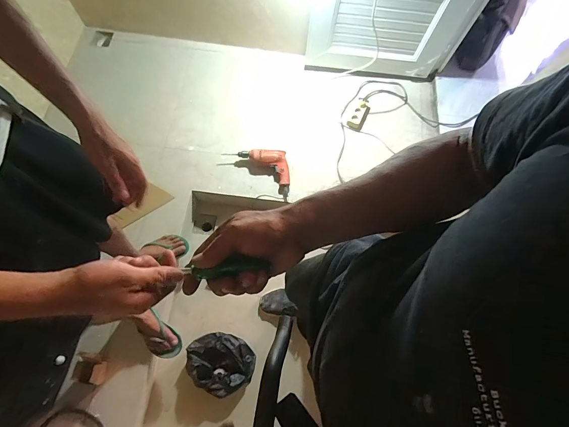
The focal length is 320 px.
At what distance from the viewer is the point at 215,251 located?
369mm

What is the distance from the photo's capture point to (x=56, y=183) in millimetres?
623

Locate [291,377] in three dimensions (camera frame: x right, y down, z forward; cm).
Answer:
(2.8, 64.4, 124.2)

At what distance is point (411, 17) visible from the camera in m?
1.368

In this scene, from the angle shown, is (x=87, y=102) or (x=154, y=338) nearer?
(x=87, y=102)

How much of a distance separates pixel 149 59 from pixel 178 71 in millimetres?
159

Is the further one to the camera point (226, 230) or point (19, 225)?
point (19, 225)

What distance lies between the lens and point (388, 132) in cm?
156.7

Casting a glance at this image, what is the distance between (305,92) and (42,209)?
148.8 cm

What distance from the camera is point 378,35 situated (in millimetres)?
1456

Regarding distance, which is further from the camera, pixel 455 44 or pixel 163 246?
pixel 455 44

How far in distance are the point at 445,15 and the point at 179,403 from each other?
193.0cm

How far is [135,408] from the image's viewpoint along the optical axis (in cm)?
114.2

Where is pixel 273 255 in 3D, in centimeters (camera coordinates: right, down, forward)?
(-1.3, 5.0, 37.8)

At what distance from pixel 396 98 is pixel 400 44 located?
0.242 m

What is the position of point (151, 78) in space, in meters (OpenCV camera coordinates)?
(-0.718, -0.731, 1.707)

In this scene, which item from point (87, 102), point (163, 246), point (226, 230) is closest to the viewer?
point (226, 230)

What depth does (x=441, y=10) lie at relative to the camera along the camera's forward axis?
134.4 centimetres

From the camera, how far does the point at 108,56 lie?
5.503 feet

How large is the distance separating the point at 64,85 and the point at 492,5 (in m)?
1.745

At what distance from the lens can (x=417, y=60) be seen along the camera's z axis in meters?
1.562

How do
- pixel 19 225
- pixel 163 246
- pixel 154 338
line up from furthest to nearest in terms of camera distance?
pixel 163 246 → pixel 154 338 → pixel 19 225

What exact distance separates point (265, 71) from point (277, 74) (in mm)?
68
